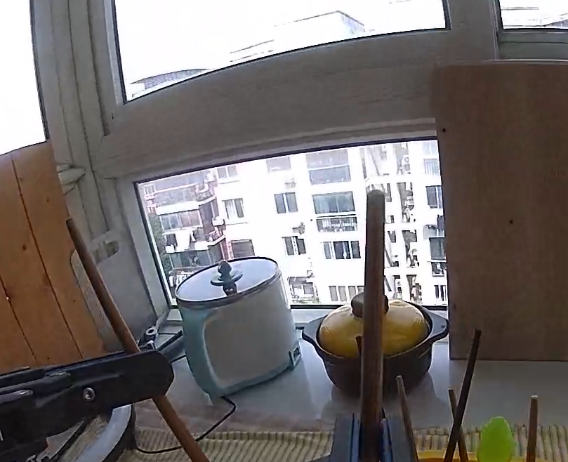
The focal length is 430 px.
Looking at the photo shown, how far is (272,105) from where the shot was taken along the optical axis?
621mm

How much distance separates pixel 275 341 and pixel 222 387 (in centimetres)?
10.2

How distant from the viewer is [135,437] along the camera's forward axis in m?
0.518

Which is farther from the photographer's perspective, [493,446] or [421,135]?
[421,135]

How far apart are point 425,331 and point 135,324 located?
0.575 m

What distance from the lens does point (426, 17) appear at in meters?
0.525

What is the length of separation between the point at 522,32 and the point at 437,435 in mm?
530

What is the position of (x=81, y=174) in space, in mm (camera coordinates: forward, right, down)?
(771, -395, -122)

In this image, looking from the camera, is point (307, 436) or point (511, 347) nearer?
point (307, 436)

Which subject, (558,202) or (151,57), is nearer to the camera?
(558,202)

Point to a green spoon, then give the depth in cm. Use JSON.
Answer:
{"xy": [496, 444], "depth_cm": 22.0}

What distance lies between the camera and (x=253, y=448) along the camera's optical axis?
464 millimetres

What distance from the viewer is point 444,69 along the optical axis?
48.2 cm

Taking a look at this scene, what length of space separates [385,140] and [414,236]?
0.556ft

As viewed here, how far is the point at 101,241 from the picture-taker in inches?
30.79

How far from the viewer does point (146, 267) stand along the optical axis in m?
0.864

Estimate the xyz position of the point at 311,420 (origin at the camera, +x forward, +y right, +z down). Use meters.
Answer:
(0.493, 0.029, 0.232)

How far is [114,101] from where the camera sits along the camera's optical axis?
73.5 centimetres
